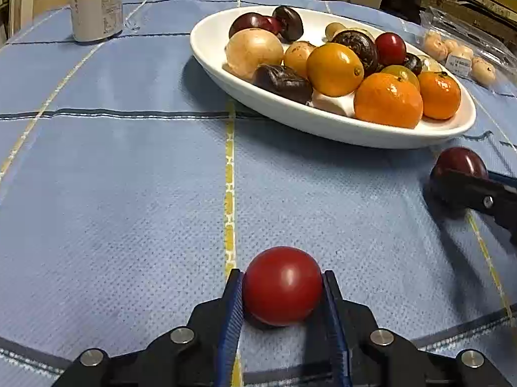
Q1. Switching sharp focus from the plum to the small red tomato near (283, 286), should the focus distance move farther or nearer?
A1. Nearer

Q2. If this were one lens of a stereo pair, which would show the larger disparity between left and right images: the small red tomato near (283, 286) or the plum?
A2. The small red tomato

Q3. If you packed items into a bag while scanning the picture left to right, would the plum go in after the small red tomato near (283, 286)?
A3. Yes

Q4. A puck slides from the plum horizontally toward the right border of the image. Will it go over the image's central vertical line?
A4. No

